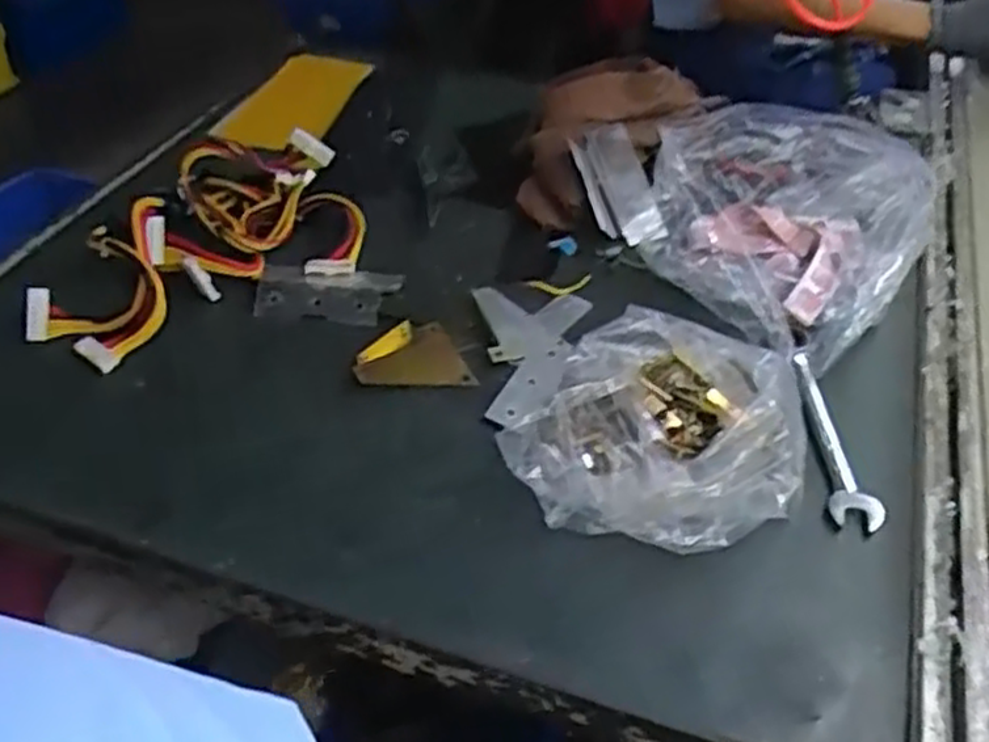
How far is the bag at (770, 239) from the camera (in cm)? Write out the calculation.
Opposite edges: (661, 131), (913, 266)
Real size ≈ 23.8 cm
Apparent size = √((913 - 661)² + (266 - 131)²) = 286 px
Focal length ≈ 910 px
Depth = focal length × real size / apparent size = 910 × 23.8 / 286 = 75.7 cm
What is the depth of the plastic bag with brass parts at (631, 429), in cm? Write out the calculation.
Opposite edges: (494, 435), (805, 435)
Real size ≈ 20.9 cm
Apparent size = 805 - 494 = 311 px
Depth = focal length × real size / apparent size = 910 × 20.9 / 311 = 61.2 cm
